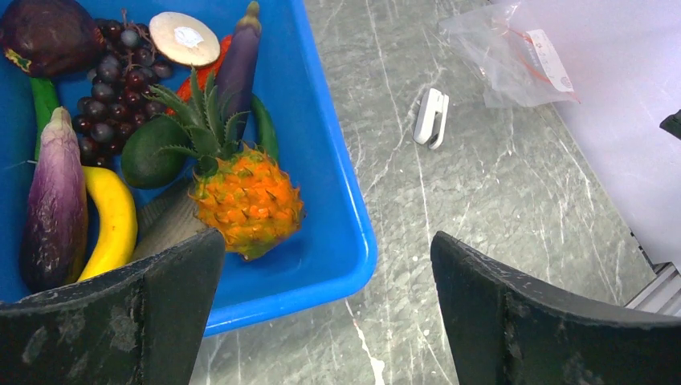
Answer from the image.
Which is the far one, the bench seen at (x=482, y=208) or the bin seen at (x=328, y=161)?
the bench

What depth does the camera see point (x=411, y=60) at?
about 24.1 inches

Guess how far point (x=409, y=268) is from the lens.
about 18.3 inches

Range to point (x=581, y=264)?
about 23.1 inches

